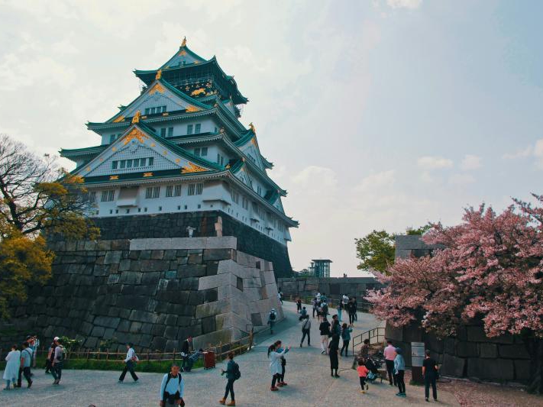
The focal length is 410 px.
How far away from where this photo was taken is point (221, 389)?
11.0 m

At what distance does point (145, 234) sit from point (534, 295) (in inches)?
1032

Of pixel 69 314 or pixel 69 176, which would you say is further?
pixel 69 176

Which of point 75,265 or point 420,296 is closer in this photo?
point 420,296

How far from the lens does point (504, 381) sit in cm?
1266

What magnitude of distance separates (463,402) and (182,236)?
22723 mm

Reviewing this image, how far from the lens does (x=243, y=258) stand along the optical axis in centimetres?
1992

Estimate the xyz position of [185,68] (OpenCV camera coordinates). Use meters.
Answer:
(-9.86, -15.43, 46.39)

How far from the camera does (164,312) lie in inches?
709

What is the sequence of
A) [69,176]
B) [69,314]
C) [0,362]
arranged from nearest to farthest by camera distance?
[0,362], [69,314], [69,176]

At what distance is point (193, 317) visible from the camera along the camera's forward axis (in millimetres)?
17340

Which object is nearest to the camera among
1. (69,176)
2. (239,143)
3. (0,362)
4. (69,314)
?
(0,362)

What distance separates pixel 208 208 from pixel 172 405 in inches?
901

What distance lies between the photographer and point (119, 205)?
32.5m

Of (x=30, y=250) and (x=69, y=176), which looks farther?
(x=69, y=176)

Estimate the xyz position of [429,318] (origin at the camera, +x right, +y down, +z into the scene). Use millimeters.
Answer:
(5065, 3671, 13045)

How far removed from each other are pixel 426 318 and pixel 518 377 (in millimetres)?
3185

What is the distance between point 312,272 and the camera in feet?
145

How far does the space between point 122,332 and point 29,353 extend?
6.71 meters

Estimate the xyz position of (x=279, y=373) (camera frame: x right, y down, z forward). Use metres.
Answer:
(0.20, 4.60, 10.99)

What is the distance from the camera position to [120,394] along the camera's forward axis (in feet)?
34.6

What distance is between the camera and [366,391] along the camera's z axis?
11.0 metres

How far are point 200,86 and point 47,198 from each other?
1045 inches
